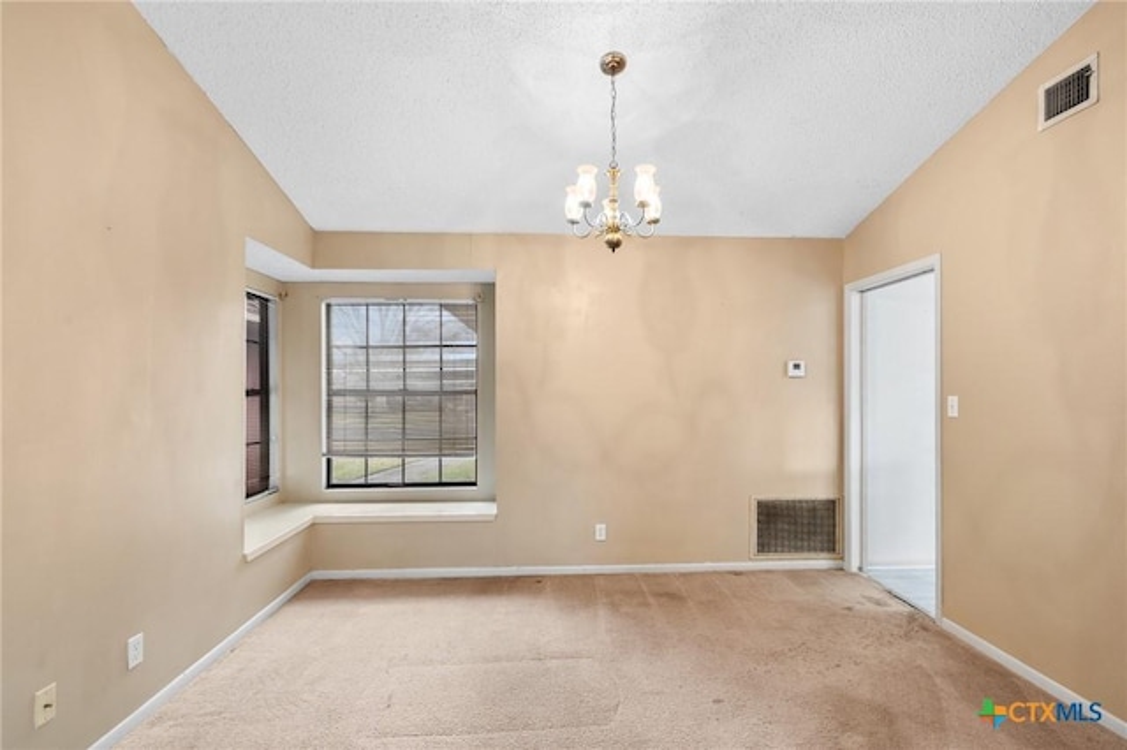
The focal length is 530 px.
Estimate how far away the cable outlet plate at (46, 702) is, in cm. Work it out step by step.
Edge pixels: (54, 682), (36, 728)
Physical span: about 16.5 cm
Span in pixels = sqrt((54 - 36)^2 + (728 - 682)^2) = 49 px
Distance = focal length * physical span / span in pixels = 530 * 16.5 / 49 = 178.5 cm
